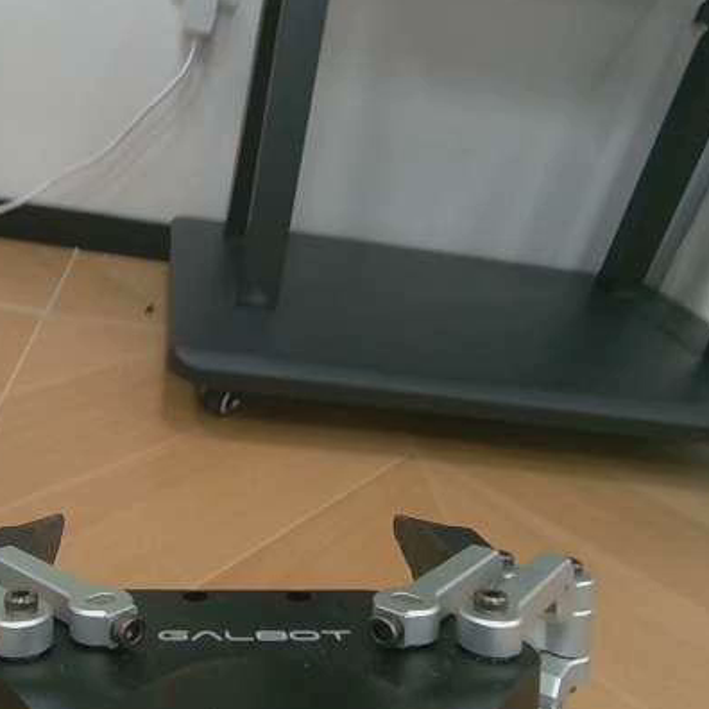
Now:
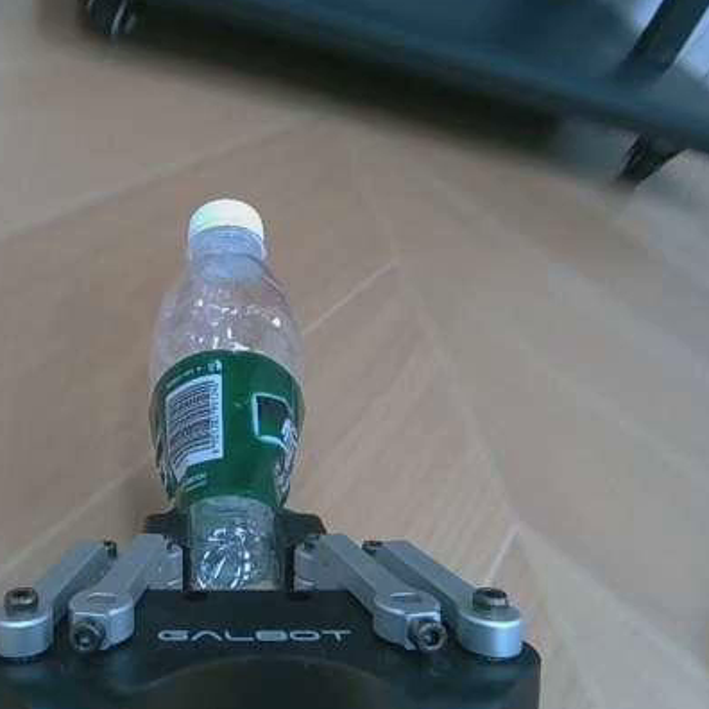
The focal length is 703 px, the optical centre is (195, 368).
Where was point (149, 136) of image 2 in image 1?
[253, 509]
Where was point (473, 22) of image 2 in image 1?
[533, 363]
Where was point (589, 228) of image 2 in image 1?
[695, 540]
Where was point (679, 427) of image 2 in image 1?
out of view
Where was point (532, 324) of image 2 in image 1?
[637, 666]
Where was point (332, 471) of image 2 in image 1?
out of view
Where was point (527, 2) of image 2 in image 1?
[588, 325]
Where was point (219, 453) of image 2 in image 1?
out of view
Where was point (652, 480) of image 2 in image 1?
out of view
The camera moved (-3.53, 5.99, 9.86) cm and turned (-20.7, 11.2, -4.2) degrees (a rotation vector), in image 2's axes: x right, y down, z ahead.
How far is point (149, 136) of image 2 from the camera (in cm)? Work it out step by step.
In image 1: (253, 509)
Lens distortion: small
With the camera's turn undone = (253, 509) rotated by (20.7, -11.2, 4.2) degrees = (113, 250)
Parallax in y = 250 - 136 = 114 px
Pixels from centre = 250 - 368 = -118 px
Depth = (focal length * move down - pixels from centre * move ahead) / parallax = (703 * 5.99 - (-118) * 9.86) / 114 = (4210.97 - (-1163.48)) / 114 = 5374.45 / 114 = 47.1 cm
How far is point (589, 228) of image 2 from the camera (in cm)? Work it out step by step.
In image 1: (695, 540)
Lens distortion: too large to triangulate
Estimated depth ≈ 60.1 cm
